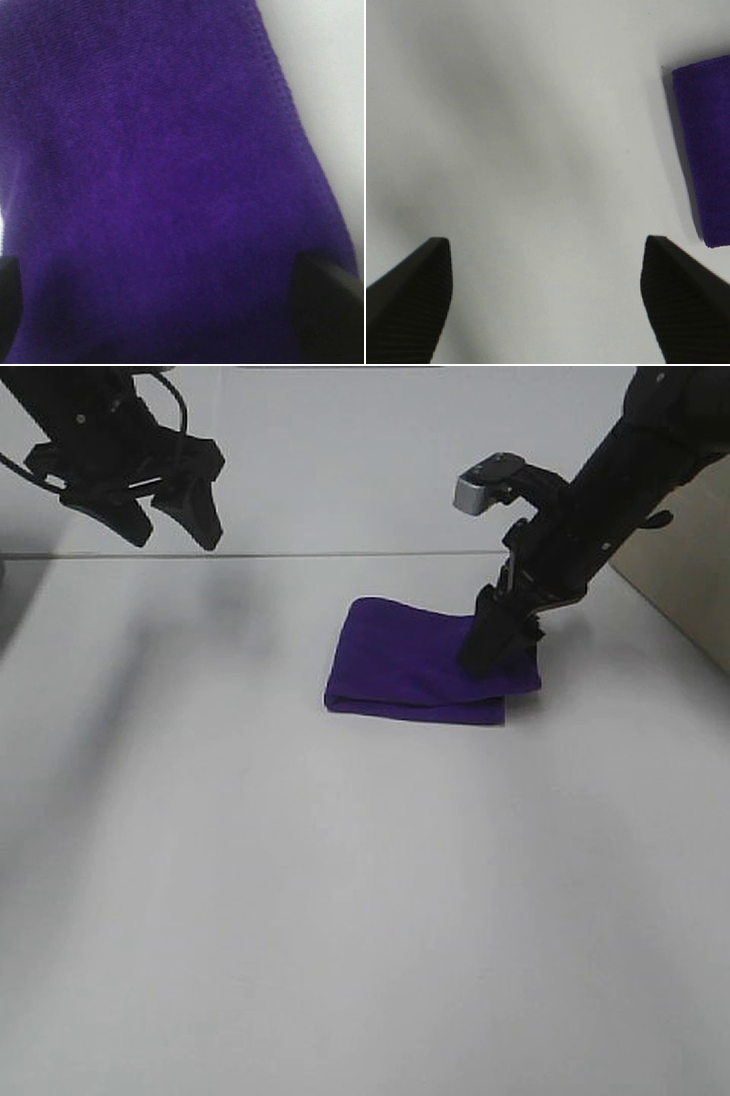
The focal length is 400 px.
How far away along the pointing direction is the towel at column 136, row 176 from the gripper fingertips in cm? Reply in plain English.
Answer: Along the gripper's pointing direction, the towel at column 136, row 176 lies ahead of the fingertips by 2.2 centimetres.
In the wrist cam, what up/down offset separates the end effector's pointing axis from the towel at column 136, row 176 in cm? Reply in plain English.
Answer: Looking through the wrist camera, the vertical separation between the gripper's forward line and the towel at column 136, row 176 is 2.6 centimetres up.
What lateral offset do the fingertips have to make up to be aligned with the towel at column 136, row 176 in cm? Reply in plain English.
Answer: The left-right offset of the towel at column 136, row 176 with respect to the end effector is 0.5 centimetres to the left.
